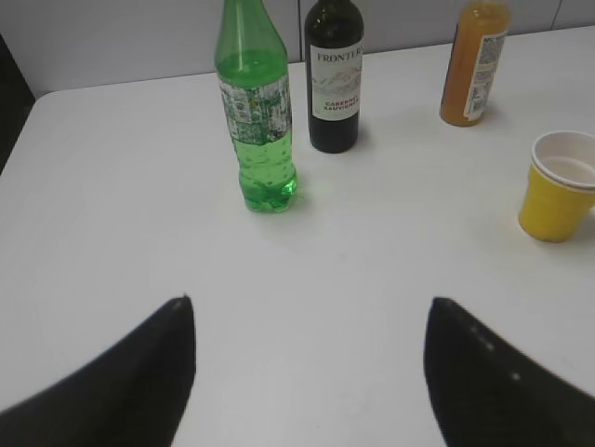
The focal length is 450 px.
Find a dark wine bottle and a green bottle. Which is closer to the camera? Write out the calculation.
Dark wine bottle: at (333, 28), depth ≈ 43.9 cm
Green bottle: at (251, 56), depth ≈ 36.7 cm
Compare the depths: 36.7 < 43.9
Closer to the camera: green bottle
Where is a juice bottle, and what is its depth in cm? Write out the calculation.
Position in the image: (484, 20)
Edges: (451, 55), (495, 67)
Size in pixels = sqrt((495 - 451)^2 + (67 - 55)^2) = 46 px
Actual size ≈ 5.3 cm
Depth = focal length * actual size / size in pixels = 450 * 5.3 / 46 = 51.8 cm
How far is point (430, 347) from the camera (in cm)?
11.4
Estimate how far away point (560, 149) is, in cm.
43.5
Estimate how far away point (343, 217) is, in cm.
49.1
